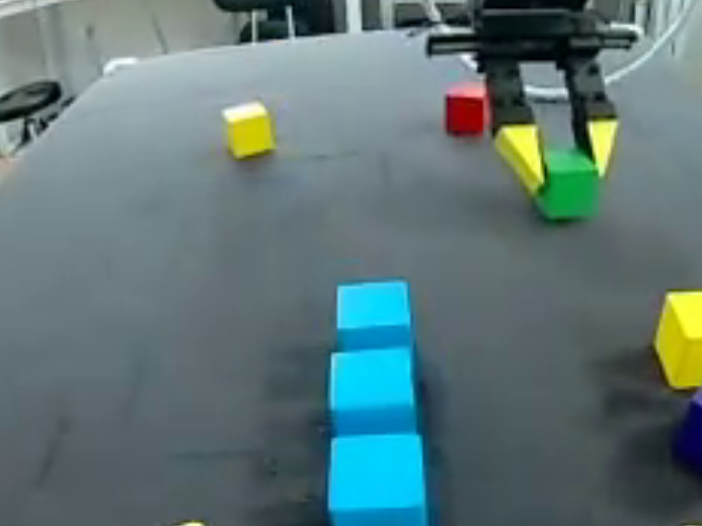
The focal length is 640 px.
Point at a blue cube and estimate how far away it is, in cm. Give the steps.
Location: (381, 509)
Endpoints: (329, 495), (426, 495)
Size in the image = 426 - 329 = 97 px
True size ≈ 3.1 cm
Depth = focal length · true size / size in the image = 640 · 3.1 / 97 = 20.5 cm
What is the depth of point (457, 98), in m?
0.469
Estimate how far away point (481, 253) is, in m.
0.355
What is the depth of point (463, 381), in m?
0.277
